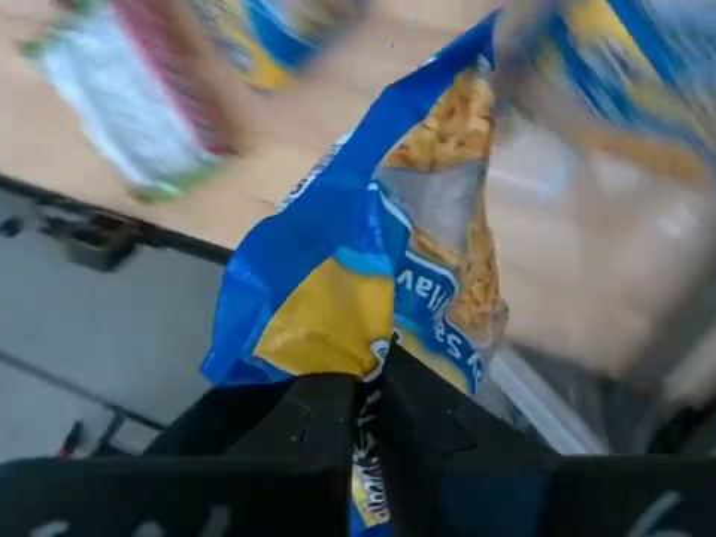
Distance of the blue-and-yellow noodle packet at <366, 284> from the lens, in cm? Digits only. 9.2
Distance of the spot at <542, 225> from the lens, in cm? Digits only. 30.4
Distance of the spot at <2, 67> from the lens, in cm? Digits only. 34.0
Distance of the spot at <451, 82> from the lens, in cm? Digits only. 11.3
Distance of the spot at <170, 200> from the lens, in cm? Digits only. 36.7
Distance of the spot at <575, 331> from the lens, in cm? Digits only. 33.8
